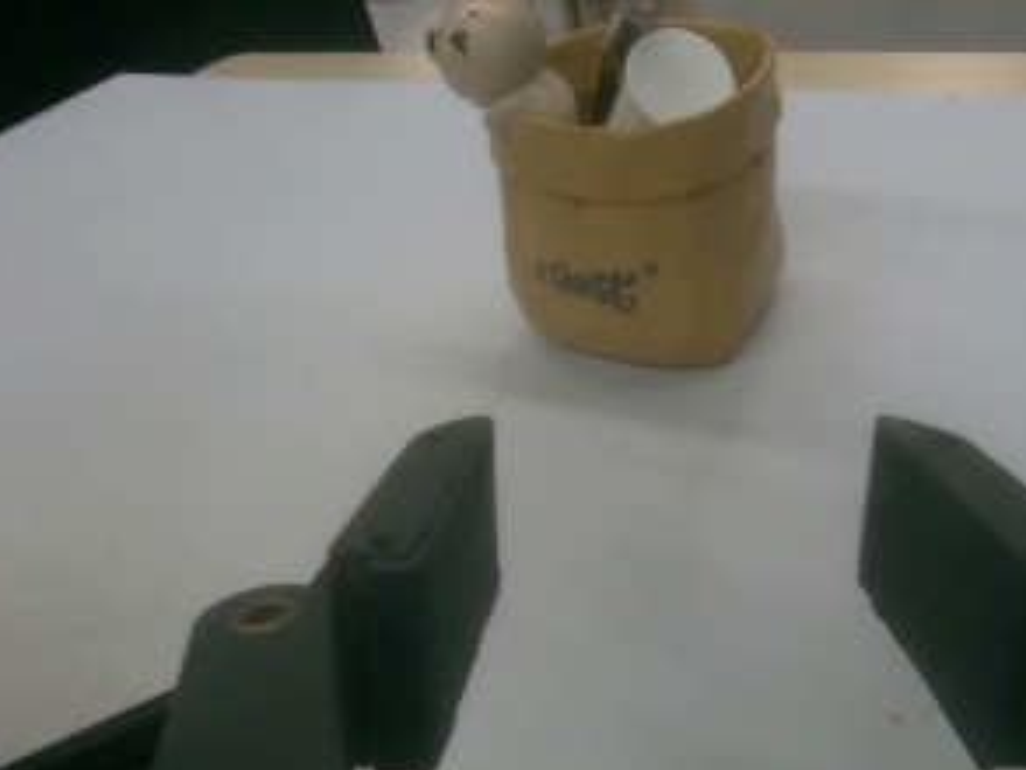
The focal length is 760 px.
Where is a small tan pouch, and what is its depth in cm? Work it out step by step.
Location: (639, 208)
Edges: (503, 198), (772, 192)
Apparent size = √((772 - 503)² + (198 - 192)²) = 269 px
Actual size ≈ 7.3 cm
Depth = focal length × actual size / apparent size = 760 × 7.3 / 269 = 20.6 cm
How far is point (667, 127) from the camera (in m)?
0.17
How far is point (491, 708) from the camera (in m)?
0.16
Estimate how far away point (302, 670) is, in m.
0.06
